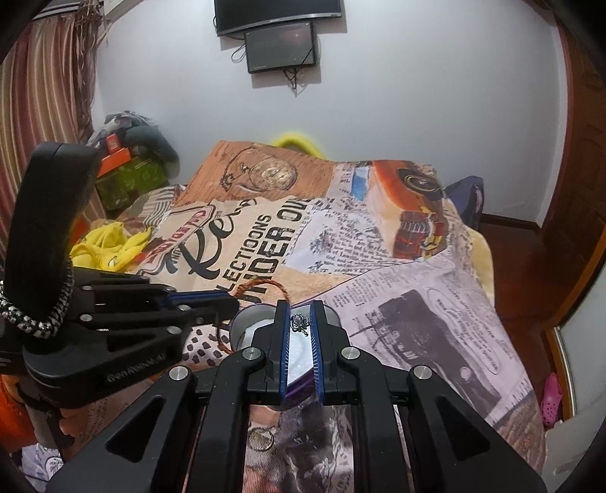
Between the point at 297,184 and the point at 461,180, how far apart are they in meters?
1.136

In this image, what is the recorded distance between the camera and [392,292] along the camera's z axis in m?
0.253

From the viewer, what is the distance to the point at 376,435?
0.043 metres

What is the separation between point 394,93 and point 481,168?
762 mm

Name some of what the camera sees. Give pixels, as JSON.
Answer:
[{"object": "small silver pendant", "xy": [300, 322]}]

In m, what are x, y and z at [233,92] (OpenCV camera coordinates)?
(-0.385, -0.987, 1.181)

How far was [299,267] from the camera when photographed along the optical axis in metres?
0.305

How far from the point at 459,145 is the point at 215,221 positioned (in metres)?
1.477

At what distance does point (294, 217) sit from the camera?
0.385 metres

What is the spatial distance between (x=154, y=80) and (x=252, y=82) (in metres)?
0.810

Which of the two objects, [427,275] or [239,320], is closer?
[239,320]

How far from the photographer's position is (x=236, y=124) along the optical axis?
1.320 meters

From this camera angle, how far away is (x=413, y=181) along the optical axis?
1.955 ft

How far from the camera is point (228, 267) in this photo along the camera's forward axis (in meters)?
0.319

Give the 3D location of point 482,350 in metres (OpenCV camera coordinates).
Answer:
(0.191, 0.101, 0.165)

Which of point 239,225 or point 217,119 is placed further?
point 217,119

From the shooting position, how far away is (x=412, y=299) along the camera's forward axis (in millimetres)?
237

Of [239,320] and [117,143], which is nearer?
[239,320]
